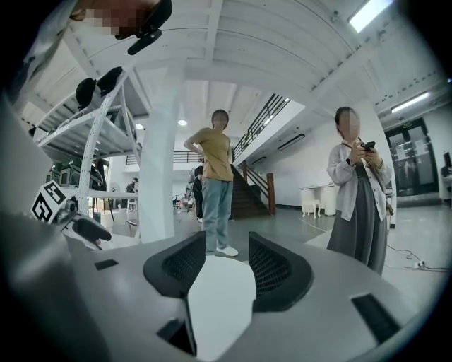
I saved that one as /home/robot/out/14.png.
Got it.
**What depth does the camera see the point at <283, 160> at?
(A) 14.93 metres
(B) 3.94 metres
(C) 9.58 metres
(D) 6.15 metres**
(B)

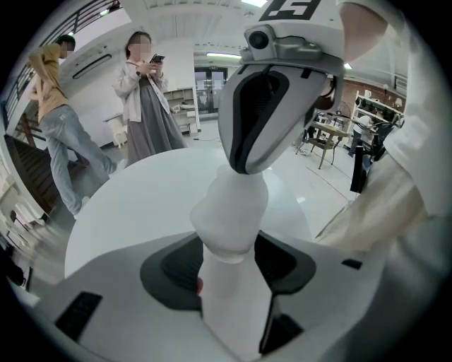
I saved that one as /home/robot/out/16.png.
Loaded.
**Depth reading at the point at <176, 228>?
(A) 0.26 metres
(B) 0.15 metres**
(B)

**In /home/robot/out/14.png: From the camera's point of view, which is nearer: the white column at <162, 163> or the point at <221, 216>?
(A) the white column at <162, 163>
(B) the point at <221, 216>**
(A)

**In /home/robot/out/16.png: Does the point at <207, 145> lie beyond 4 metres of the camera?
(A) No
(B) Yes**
(A)

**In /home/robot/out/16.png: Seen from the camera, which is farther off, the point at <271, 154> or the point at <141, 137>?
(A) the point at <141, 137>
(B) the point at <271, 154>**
(A)

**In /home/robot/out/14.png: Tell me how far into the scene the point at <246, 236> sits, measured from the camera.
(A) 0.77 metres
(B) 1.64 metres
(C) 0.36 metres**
(B)

